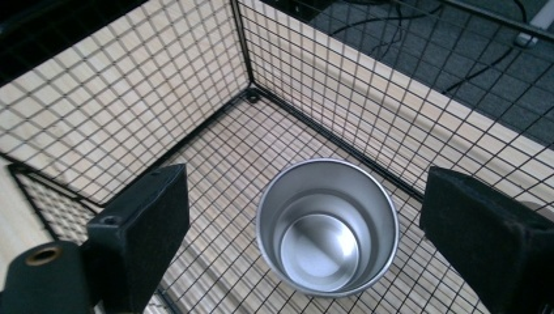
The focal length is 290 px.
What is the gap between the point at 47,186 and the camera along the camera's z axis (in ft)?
0.689

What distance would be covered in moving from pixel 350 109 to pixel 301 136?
62 mm

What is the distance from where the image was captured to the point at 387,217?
6.75 inches

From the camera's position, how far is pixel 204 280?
0.232m

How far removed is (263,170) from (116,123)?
7.22 inches

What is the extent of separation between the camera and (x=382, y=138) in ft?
0.922

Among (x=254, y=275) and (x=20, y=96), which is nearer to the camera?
(x=254, y=275)

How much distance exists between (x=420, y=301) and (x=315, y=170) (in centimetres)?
13.0

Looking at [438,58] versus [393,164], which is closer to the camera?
[393,164]

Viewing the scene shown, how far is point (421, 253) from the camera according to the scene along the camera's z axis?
228 mm

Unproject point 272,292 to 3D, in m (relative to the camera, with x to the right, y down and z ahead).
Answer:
(-0.003, 0.106, 0.222)

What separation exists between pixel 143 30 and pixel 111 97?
12.5 cm

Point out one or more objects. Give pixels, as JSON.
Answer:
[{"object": "steel cup", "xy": [327, 226]}, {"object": "black wire basket", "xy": [314, 84]}]

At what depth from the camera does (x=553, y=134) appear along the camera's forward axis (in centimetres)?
77.9

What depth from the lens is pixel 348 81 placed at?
0.319 meters

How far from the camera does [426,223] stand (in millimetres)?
89

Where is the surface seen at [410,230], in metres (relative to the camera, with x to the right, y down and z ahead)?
(0.112, 0.062, 0.237)

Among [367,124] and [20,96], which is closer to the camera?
[367,124]
